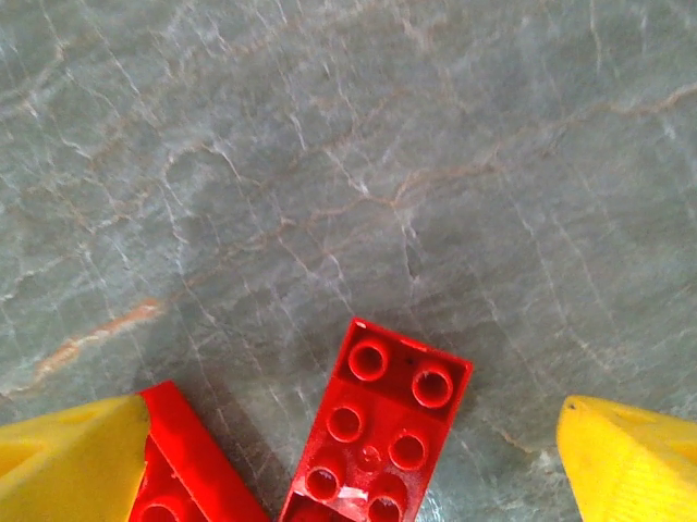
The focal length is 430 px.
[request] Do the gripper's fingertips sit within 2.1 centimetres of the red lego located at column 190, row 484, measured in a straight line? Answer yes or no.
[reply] no
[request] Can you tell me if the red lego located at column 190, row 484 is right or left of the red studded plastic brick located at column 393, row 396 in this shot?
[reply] left
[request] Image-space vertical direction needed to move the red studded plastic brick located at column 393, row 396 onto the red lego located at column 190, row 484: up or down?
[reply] down
